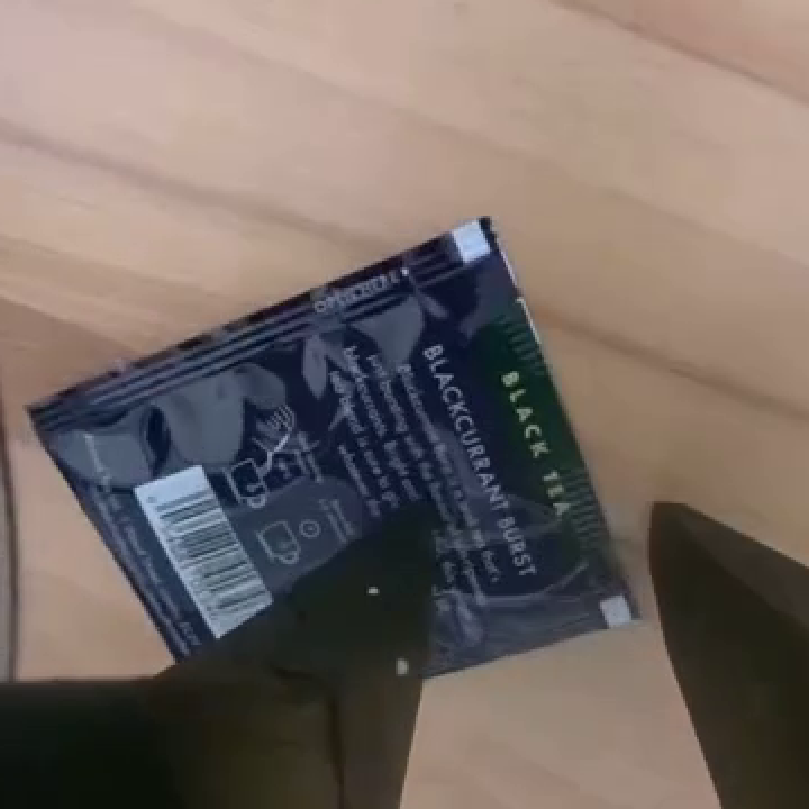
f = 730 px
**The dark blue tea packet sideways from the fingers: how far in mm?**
Should be 34 mm left.

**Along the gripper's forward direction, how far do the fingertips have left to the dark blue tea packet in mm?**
That'd be 6 mm.

